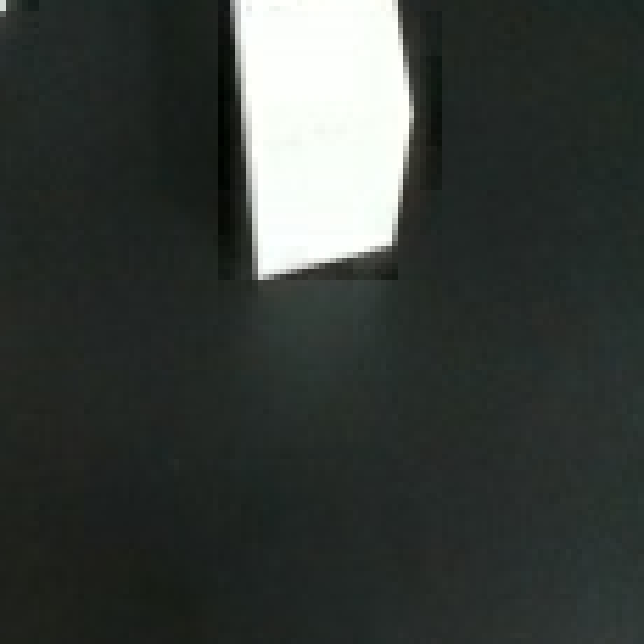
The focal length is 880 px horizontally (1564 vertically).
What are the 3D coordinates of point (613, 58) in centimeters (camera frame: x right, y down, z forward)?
(6.5, -3.3, 20.5)

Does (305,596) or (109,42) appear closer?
(305,596)

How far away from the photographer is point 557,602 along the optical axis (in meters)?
0.174

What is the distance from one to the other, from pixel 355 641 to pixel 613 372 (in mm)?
63

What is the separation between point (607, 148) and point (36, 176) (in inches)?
4.97

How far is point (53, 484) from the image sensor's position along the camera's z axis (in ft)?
0.580

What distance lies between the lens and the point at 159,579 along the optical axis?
0.173 meters

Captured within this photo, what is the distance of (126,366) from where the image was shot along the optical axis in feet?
0.602

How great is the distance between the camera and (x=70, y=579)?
0.172 m

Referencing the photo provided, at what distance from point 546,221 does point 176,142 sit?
0.268ft

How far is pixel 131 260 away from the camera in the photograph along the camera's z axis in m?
0.189

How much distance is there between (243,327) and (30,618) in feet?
0.178

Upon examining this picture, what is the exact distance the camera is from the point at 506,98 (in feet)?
0.663

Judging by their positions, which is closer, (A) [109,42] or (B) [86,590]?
(B) [86,590]

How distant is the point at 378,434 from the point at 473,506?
2.1 cm

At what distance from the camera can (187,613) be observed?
0.562 ft

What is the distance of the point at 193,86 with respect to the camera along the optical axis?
0.657 ft

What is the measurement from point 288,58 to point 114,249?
4.9cm

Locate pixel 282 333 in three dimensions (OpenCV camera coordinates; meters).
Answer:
(-0.008, 0.001, 0.186)

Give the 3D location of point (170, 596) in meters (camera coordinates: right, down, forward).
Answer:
(-0.030, 0.030, 0.172)
